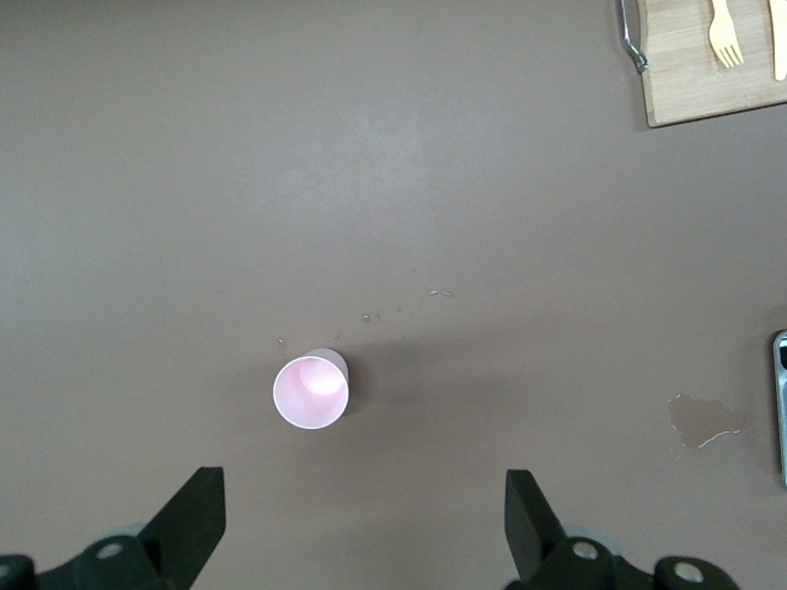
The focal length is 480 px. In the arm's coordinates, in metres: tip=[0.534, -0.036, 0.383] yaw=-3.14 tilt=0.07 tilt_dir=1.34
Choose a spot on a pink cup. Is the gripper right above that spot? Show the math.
Pink cup: at (310, 387)
Spot straight below the gripper: (393, 302)
Gap right in the picture ~ -0.100 m
Gap up in the picture ~ -0.099 m
Picture right, in the arm's axes = (cos(yaw), sin(yaw)) = (cos(-3.14), sin(-3.14)) = (-1.000, -0.002)
Picture up, in the arm's axes = (-sin(yaw), cos(yaw)) = (0.002, -1.000)
Move = gap right * picture right + gap up * picture up = -0.100 * (-1.000, -0.002) + (-0.099) * (0.002, -1.000) = (0.100, 0.099) m
New position = tip + move = (0.534, -0.036) + (0.100, 0.099) = (0.634, 0.063) m
Length of the move = sqrt(0.100**2 + 0.099**2) = 0.141 m
Lined up (within 0.02 m)? 0.141 >= 0.02, so no
